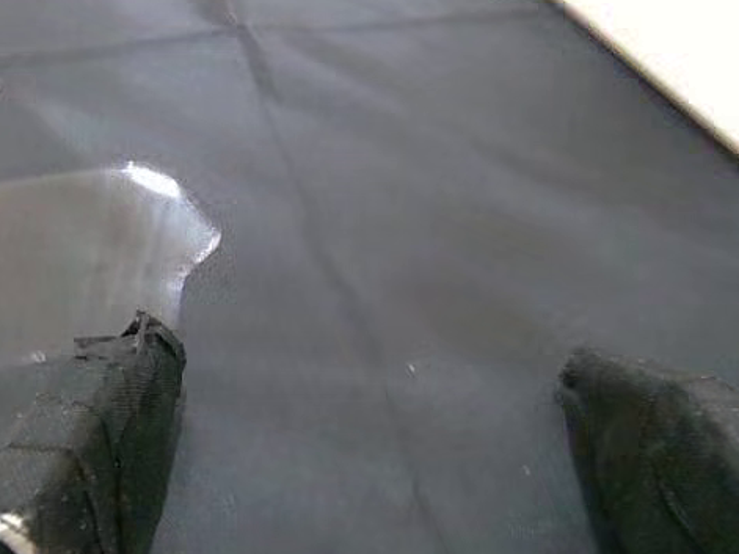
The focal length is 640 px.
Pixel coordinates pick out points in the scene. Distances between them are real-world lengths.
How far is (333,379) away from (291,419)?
0.011 m

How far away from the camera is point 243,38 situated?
0.663 feet

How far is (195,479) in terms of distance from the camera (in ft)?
0.326

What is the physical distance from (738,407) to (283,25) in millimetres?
182

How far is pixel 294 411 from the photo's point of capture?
4.35 inches

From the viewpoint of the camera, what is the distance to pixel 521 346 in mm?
124

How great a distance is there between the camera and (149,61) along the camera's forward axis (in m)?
0.191

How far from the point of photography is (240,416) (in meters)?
0.109

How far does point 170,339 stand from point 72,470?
3.2cm

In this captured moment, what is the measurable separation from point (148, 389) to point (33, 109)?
126 millimetres

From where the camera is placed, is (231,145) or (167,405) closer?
(167,405)

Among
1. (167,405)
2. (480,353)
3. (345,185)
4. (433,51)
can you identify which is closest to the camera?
(167,405)

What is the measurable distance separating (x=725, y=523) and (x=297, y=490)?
60 millimetres

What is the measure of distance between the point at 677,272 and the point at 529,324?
0.040m

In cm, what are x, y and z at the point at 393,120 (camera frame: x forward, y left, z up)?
(17.8, -0.6, 4.3)

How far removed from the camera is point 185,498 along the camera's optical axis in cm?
9.7

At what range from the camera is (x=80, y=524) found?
6.3cm

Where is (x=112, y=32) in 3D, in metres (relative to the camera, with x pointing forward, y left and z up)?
(0.203, 0.084, 0.080)

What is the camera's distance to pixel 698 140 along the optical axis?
17.8 cm

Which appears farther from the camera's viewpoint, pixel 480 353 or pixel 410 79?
pixel 410 79

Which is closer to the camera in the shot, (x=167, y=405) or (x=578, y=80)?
(x=167, y=405)

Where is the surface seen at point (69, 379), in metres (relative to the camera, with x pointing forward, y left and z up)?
(0.074, 0.036, -0.012)

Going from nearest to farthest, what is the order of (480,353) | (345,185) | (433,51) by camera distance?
(480,353) → (345,185) → (433,51)
